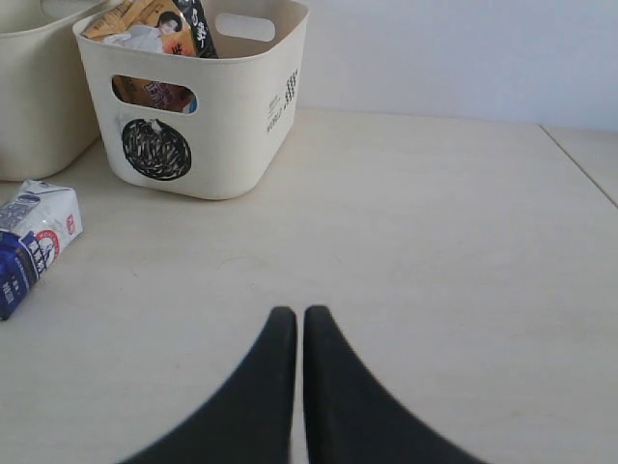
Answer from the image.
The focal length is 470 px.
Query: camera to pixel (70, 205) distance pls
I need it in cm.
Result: 38.0
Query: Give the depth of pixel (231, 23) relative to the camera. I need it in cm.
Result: 58.9
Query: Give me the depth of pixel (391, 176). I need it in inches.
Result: 20.9
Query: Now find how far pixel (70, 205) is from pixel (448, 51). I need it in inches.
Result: 19.0
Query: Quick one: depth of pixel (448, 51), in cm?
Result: 61.6
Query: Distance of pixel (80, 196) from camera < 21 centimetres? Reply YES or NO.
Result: NO
